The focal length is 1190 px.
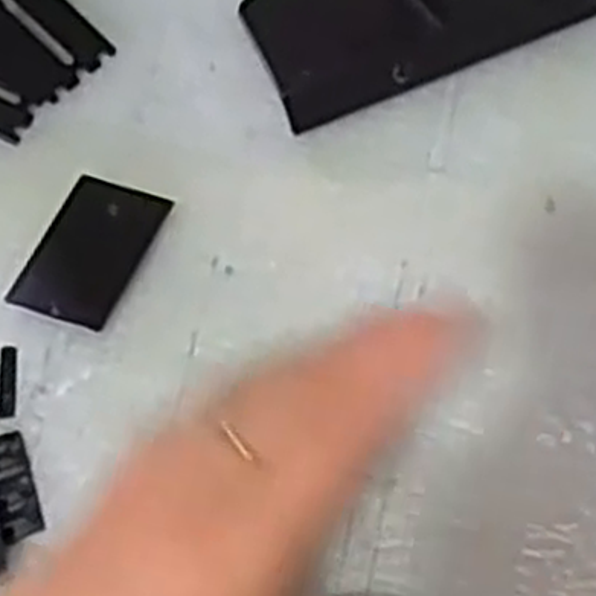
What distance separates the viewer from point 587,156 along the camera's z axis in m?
0.414

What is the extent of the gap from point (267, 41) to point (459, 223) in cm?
10.2

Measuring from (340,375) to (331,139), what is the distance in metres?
0.169

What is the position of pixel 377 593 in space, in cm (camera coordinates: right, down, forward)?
(2.3, 8.6, 33.9)

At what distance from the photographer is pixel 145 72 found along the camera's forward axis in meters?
0.460

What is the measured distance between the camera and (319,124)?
1.413 ft

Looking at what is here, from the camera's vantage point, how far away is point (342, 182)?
1.386ft

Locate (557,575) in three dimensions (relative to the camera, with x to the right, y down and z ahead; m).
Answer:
(0.075, 0.080, 0.335)

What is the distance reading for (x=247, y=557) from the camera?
0.831 ft

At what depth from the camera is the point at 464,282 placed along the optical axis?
39.4 cm

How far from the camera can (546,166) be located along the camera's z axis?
41.5 centimetres

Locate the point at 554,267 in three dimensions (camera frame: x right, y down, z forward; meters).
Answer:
(0.085, -0.010, 0.392)

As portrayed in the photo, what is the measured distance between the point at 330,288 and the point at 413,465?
0.072 metres

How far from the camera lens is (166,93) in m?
0.452

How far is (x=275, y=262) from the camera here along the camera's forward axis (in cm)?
40.6
